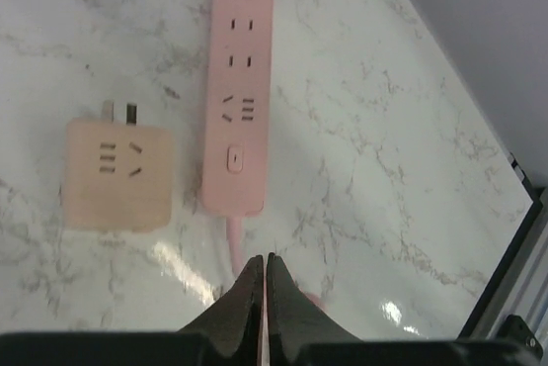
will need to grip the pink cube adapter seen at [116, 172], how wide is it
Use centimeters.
5.5
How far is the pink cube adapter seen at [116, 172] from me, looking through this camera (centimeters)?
20.7
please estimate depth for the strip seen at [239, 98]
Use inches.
10.9
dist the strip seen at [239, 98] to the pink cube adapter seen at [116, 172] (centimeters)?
11.0
